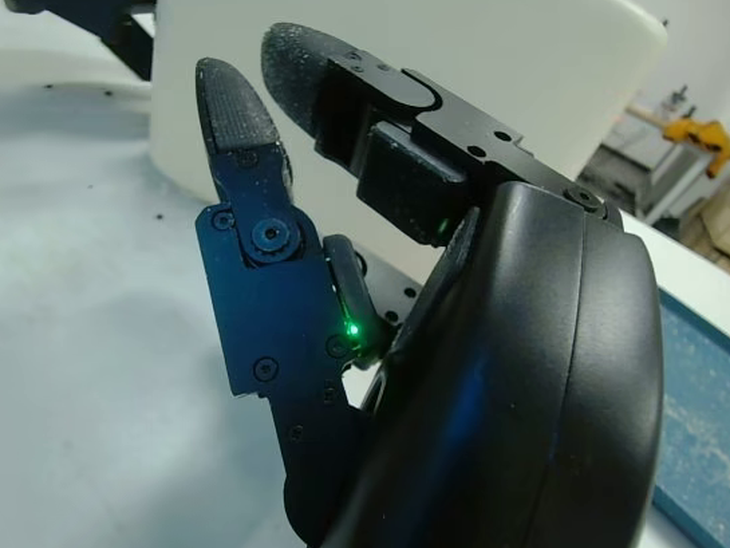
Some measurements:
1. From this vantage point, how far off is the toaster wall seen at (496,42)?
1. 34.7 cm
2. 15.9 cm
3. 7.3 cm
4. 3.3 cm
2. 15.9 cm
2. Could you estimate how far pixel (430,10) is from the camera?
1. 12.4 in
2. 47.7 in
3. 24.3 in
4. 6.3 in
4. 6.3 in
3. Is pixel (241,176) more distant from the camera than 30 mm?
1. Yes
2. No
1. Yes
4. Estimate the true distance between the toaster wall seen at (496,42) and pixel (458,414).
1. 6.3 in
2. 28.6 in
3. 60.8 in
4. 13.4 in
1. 6.3 in
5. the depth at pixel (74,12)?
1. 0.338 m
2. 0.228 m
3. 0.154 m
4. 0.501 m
2. 0.228 m
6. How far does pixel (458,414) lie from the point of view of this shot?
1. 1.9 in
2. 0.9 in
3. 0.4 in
1. 1.9 in
